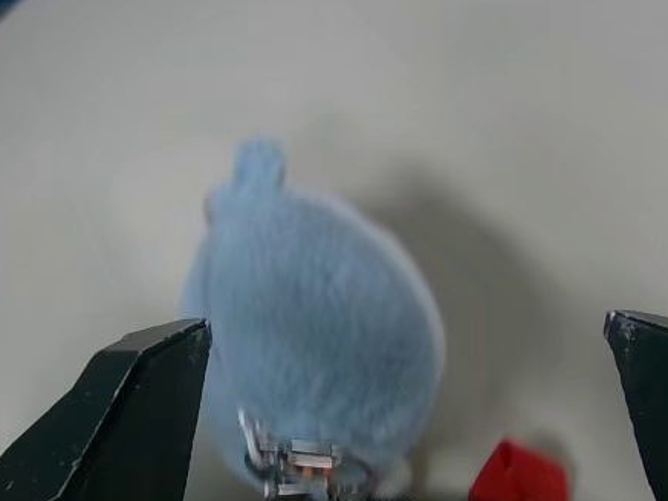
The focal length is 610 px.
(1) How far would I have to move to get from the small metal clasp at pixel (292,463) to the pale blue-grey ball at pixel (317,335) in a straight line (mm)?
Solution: about 30 millimetres
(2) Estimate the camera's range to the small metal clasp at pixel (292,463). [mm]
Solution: about 136 millimetres
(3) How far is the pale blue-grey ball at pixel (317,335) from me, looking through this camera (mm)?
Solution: about 136 millimetres
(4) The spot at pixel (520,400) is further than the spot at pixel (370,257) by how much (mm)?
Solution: about 24 millimetres
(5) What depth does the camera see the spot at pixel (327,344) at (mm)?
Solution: about 136 millimetres
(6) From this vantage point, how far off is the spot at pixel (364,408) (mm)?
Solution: about 136 millimetres
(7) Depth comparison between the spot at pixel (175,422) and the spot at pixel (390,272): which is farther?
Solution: the spot at pixel (390,272)
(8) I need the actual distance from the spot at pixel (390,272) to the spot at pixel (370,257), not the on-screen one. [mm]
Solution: about 6 millimetres
